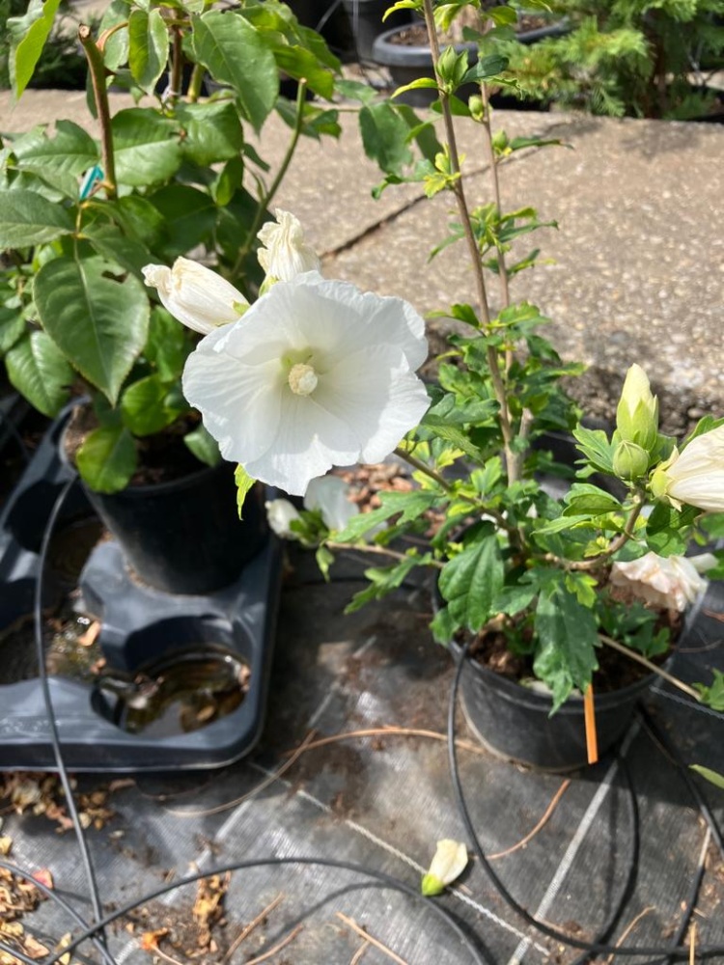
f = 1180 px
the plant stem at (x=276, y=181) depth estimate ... 85cm.
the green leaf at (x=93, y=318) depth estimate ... 75cm.
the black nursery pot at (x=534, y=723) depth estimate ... 86cm.
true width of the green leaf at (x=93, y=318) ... 7cm.
